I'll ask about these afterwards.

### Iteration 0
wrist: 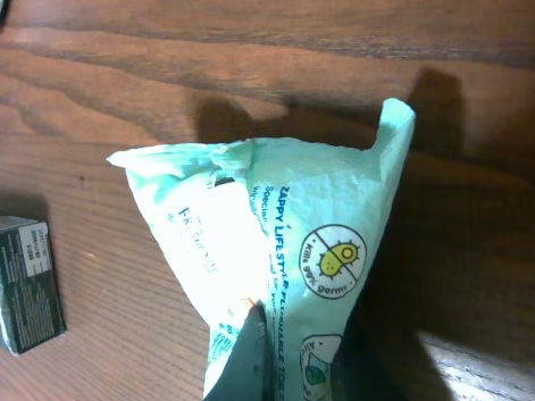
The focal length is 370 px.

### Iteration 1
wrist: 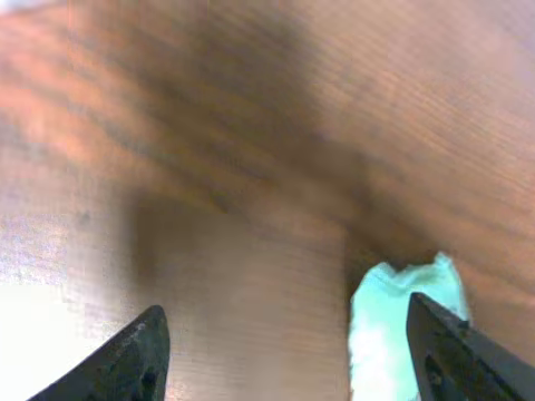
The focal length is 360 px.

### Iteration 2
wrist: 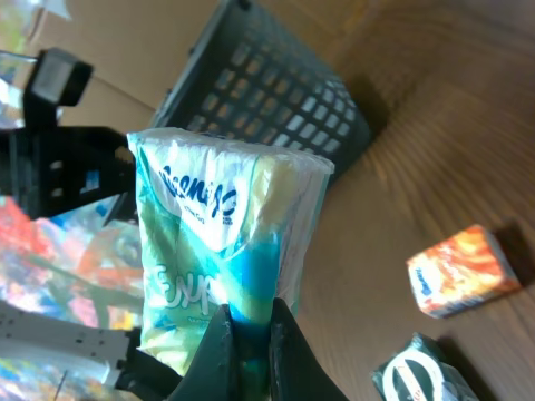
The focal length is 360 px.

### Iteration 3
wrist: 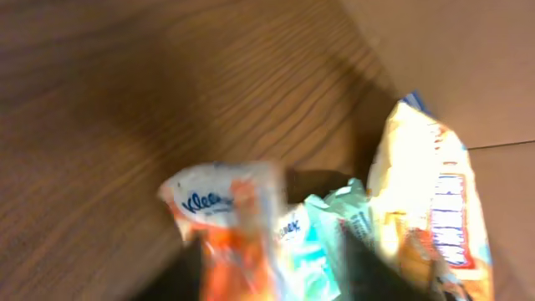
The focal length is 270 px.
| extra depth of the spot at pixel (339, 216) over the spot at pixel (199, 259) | 131 mm. |
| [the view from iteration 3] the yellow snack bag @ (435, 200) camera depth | 239 mm. |
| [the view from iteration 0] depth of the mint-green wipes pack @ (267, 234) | 75 mm. |
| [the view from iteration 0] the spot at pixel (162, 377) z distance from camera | 160 mm. |
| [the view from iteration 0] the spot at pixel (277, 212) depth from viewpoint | 74 mm. |
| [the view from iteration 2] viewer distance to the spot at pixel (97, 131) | 349 mm. |
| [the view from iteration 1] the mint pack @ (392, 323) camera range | 172 mm. |
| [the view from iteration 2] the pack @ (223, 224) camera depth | 76 mm. |
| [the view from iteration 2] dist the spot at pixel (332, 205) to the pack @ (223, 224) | 492 mm. |
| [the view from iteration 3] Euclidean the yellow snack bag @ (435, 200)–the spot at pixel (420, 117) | 78 mm. |
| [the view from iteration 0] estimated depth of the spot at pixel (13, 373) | 259 mm. |
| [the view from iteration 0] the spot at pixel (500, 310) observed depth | 80 mm. |
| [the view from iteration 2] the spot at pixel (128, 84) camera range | 860 mm. |
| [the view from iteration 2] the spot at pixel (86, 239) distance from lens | 1108 mm. |
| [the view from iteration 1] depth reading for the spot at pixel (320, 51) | 192 mm. |
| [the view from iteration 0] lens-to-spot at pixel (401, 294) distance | 93 mm. |
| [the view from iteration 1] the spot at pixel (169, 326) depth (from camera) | 150 mm. |
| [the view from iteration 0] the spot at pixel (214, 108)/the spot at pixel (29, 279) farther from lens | The spot at pixel (29, 279). |
